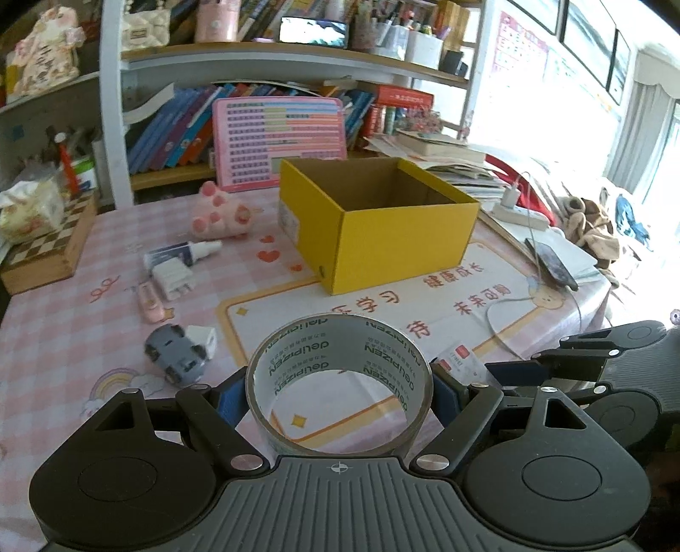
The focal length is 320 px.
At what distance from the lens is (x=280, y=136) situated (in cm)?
64.4

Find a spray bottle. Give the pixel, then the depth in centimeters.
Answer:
(183, 255), 39.6 centimeters

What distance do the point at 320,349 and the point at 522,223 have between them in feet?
2.36

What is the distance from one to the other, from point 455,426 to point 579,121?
2.65m

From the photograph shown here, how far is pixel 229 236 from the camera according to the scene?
48.1 centimetres

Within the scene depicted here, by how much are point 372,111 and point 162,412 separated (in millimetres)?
885

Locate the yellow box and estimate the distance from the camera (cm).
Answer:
(383, 225), 36.7 cm

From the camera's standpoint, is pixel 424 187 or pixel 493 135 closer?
pixel 424 187

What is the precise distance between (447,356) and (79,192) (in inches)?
29.24

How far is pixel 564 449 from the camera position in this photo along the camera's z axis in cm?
5.4

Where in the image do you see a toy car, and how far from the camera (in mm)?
(177, 353), 254 mm

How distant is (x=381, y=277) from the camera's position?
0.43 meters

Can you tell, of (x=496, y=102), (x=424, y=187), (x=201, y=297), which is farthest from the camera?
(x=496, y=102)

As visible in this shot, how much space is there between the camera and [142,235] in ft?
1.53

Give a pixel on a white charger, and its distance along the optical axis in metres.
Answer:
[172, 278], 0.356 metres

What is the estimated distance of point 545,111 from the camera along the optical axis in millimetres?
1364

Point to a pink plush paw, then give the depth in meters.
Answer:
[216,215], 0.437 meters

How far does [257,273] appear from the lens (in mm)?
423

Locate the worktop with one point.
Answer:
[64, 340]

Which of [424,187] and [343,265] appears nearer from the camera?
[343,265]

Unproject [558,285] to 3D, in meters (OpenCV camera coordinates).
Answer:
(0.400, -0.015, 0.488)

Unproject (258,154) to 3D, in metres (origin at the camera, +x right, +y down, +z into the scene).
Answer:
(-0.181, -0.303, 0.631)

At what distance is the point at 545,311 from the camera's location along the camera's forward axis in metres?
0.45
